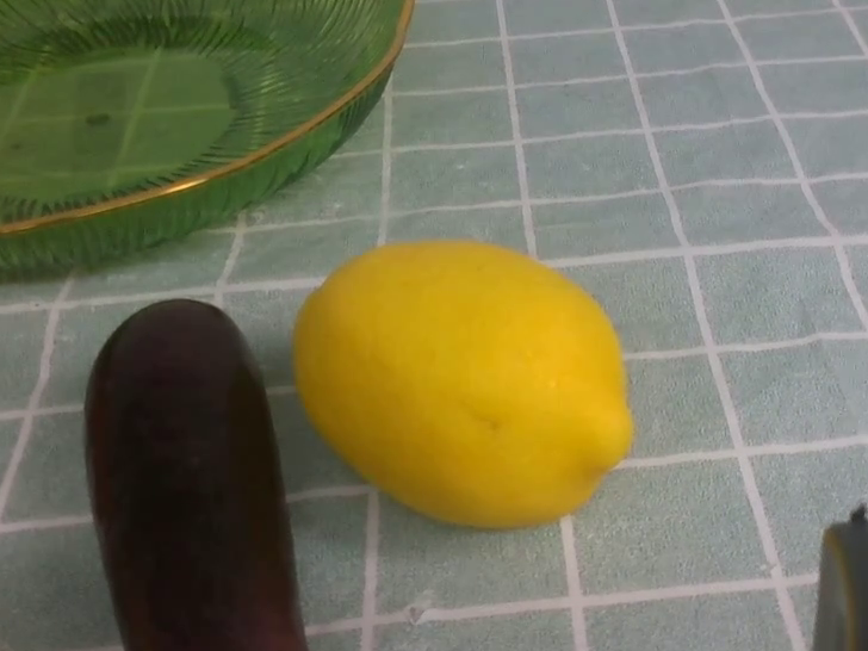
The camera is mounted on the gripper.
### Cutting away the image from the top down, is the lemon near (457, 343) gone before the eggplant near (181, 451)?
yes

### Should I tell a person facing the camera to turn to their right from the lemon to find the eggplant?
yes

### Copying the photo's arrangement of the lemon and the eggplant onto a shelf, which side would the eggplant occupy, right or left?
left

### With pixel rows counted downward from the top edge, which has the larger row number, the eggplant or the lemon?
the eggplant

